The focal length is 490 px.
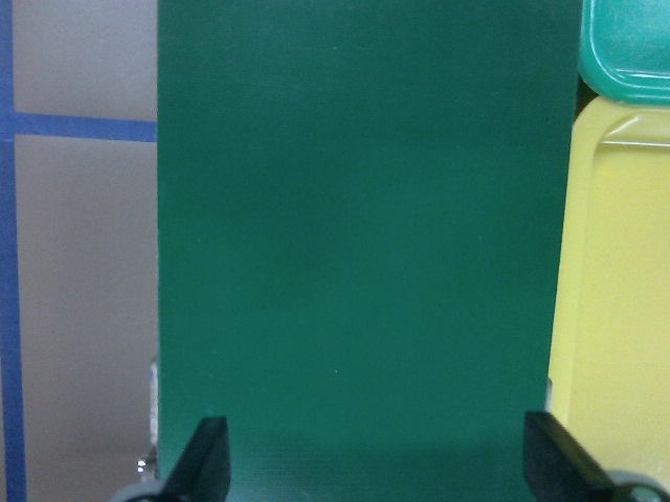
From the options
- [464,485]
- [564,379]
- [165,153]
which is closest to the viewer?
[165,153]

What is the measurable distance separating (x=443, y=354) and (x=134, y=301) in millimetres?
155

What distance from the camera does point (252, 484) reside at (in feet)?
0.619

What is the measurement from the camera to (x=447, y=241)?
7.14 inches

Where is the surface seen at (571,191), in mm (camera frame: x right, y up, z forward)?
(107, 27, 223)

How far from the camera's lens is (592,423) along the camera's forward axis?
26.9 cm

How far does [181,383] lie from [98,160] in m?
0.122

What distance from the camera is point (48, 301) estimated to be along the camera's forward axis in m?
0.243

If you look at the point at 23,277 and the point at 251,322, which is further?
the point at 23,277

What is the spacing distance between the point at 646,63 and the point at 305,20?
18.1 cm

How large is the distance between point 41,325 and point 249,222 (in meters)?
0.144

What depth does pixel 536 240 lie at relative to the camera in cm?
18.3

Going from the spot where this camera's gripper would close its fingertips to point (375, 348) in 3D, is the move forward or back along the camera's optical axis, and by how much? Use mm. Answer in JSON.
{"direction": "forward", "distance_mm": 25}

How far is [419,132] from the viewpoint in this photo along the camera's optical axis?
0.176 metres

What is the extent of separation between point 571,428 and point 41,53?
13.08 inches

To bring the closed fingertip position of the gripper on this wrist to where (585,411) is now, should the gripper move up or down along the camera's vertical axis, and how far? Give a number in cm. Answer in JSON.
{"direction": "down", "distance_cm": 3.1}

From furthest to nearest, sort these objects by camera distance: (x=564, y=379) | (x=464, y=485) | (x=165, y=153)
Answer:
1. (x=564, y=379)
2. (x=464, y=485)
3. (x=165, y=153)

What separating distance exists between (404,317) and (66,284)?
0.171 metres

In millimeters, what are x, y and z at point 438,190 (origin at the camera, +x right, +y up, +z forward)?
(37, 22, 179)

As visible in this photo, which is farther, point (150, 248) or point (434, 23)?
point (150, 248)

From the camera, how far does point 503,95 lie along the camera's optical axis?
0.176 m

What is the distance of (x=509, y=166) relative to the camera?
17.9cm

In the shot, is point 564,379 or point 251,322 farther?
point 564,379

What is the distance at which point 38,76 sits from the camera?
9.03 inches

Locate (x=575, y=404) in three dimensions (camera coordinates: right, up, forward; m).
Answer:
(0.131, -0.084, 0.267)

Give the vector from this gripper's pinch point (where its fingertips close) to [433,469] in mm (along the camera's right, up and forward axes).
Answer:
(27, -29, 33)

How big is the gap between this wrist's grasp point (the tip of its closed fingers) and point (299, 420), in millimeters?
38
